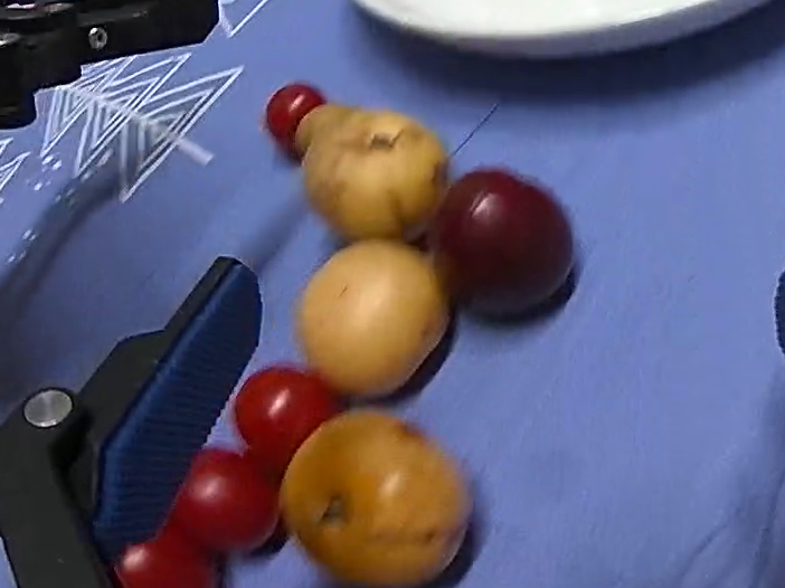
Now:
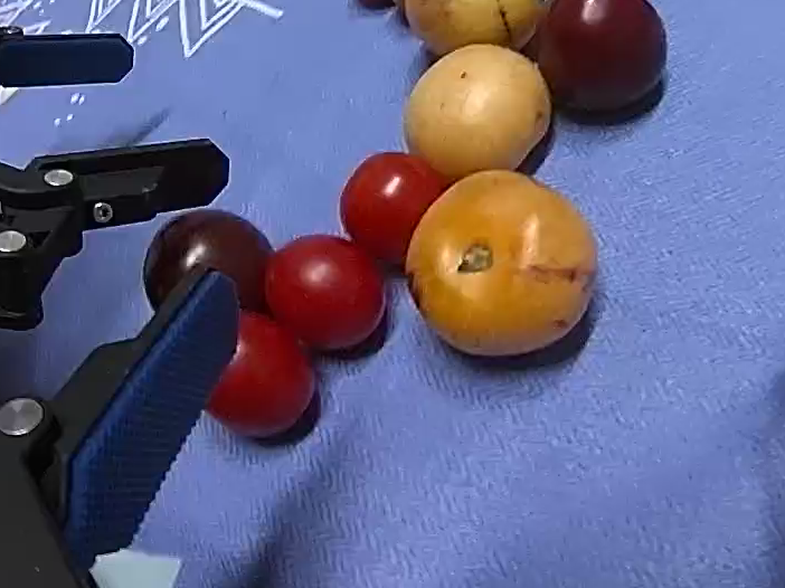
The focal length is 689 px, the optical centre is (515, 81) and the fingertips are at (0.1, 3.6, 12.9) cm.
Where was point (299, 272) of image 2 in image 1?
[192, 487]
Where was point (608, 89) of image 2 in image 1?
[506, 296]
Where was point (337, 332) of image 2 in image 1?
[232, 541]
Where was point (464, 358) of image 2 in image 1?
[341, 585]
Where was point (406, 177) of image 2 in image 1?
[293, 392]
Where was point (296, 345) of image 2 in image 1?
[196, 550]
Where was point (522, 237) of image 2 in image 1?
[374, 501]
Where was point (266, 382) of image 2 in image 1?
[170, 581]
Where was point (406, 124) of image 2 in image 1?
[298, 328]
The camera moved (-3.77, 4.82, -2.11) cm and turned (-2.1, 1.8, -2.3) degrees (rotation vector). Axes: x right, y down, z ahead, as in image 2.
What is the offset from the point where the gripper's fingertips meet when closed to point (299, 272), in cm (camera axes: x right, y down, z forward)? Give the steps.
Same point in image 1: (192, 487)
Lens distortion: too large to triangulate
Depth ≈ 16.3 cm
Right of the camera ≈ -5.4 cm
Down from the camera ≈ 4.8 cm
From the fingertips = (right, down, depth) − fingertips = (-5.4, 4.8, 16.3) − (0.1, 3.6, 12.9) = (-5.5, 1.2, 3.4) cm
Would the fingertips close on that exact spot? no
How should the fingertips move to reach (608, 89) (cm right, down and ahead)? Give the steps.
Same point in image 1: (506, 296)
Lens distortion: small
With the camera's turn undone = (506, 296) rotated by (2.1, -1.8, 2.3) degrees = (477, 268)
Parallax in y = 268 − 89 = 179 px
Pixels from centre = 268 − 81 = 187 px
Depth = (focal length × move down − pixels from centre × move ahead) / parallax = (689 × 4.82 − 187 × (-2.11)) / 179 = (3320.98 − (-394.57)) / 179 = 3715.55 / 179 = 20.8 cm
Right of the camera = (x − centre x) × depth / focal length = (608 − 515) × 20.8 / 689 = 2.8 cm
Down from the camera = (y − centre y) × depth / focal length = (89 − 81) × 20.8 / 689 = 0.2 cm
From the fingertips = (right, down, depth) − fingertips = (2.8, 0.2, 20.8) − (0.1, 3.6, 12.9) = (2.7, -3.4, 7.9) cm
Would the fingertips close on that exact spot? no
